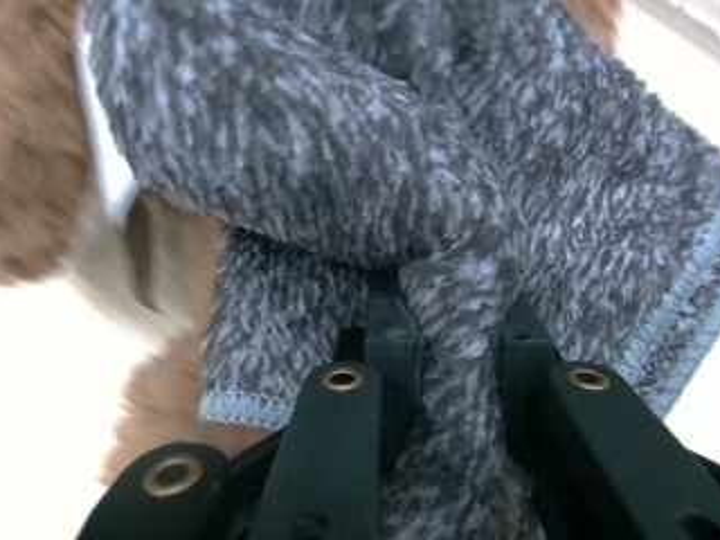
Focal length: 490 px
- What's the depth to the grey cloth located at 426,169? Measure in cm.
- Approx. 8.5 centimeters
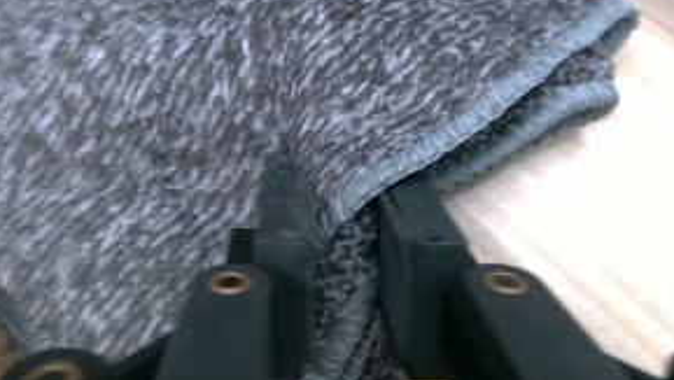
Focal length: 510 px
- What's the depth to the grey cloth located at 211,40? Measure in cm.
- Approx. 10.0 centimeters
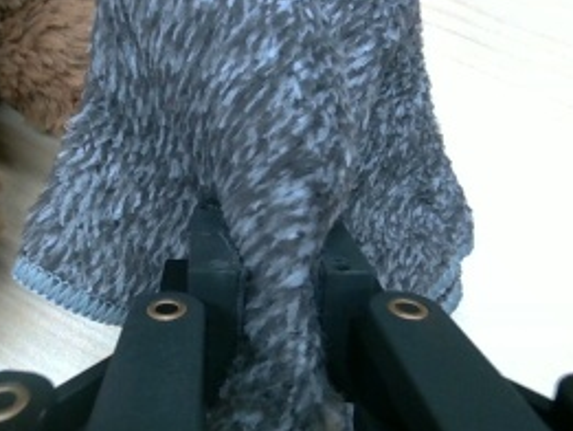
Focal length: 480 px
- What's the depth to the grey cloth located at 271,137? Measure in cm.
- Approx. 8.3 centimeters
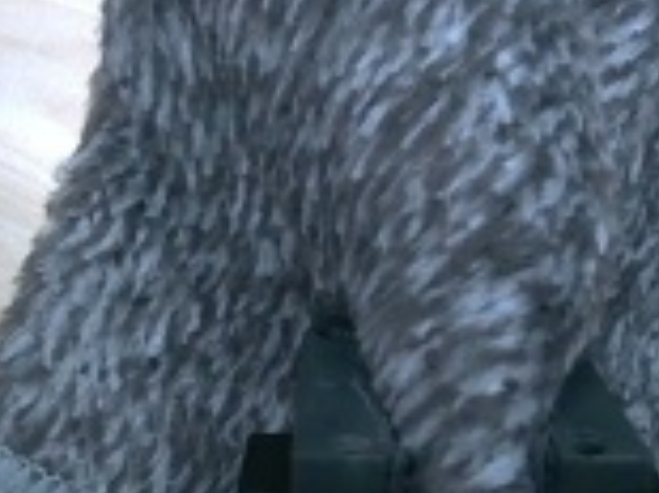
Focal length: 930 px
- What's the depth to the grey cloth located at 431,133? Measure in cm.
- Approx. 8.5 centimeters
